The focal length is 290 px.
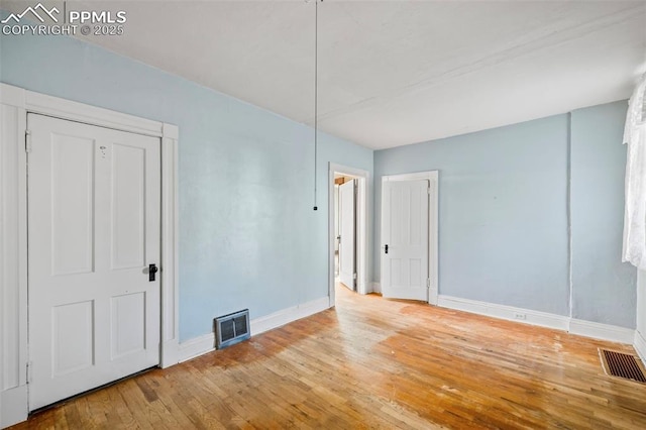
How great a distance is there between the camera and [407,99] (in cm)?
320

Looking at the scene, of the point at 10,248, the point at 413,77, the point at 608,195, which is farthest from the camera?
the point at 608,195

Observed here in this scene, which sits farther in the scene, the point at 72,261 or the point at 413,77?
the point at 413,77

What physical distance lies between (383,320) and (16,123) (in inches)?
161

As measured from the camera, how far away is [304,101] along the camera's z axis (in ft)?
10.8

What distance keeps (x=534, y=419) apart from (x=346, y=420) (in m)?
1.29

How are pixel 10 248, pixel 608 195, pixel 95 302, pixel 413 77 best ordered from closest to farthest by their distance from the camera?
pixel 10 248 → pixel 95 302 → pixel 413 77 → pixel 608 195

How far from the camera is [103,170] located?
2.30 meters

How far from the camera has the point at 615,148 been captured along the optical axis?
323cm

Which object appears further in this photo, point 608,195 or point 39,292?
point 608,195

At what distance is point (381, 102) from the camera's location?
3.29 meters

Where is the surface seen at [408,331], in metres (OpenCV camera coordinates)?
(1.06, 1.45, 3.56)

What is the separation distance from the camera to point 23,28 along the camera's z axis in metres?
1.94

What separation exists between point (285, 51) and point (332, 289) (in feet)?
11.0

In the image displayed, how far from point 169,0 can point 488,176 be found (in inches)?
167

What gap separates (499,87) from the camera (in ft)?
9.45

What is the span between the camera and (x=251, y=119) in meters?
3.41

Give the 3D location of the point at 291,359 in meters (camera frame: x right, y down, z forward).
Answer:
(-0.31, 1.43, 2.82)

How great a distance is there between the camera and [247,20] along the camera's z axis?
1.95 m

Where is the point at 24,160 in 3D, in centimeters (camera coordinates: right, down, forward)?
(-203, -37, 195)

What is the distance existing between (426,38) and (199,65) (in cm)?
190

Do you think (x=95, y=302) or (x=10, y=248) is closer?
(x=10, y=248)

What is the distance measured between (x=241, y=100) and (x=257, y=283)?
2.15 m
